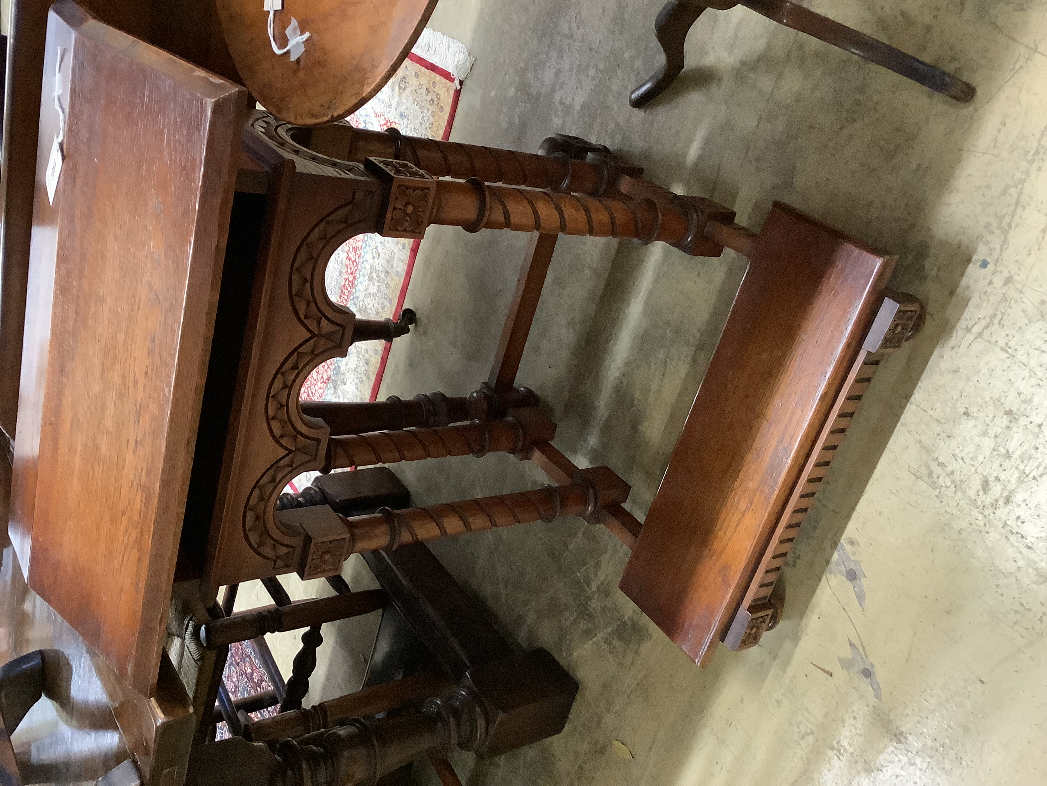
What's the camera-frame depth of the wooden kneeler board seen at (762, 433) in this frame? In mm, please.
roughly 1282mm
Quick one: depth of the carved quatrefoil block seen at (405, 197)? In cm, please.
roughly 111.4cm
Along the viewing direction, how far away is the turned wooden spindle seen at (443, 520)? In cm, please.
roughly 138.3cm
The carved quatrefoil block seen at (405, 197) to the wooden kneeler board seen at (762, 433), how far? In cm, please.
roughly 50.4cm
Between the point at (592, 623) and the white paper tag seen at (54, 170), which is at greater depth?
the point at (592, 623)
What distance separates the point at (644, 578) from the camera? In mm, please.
roughly 1434mm
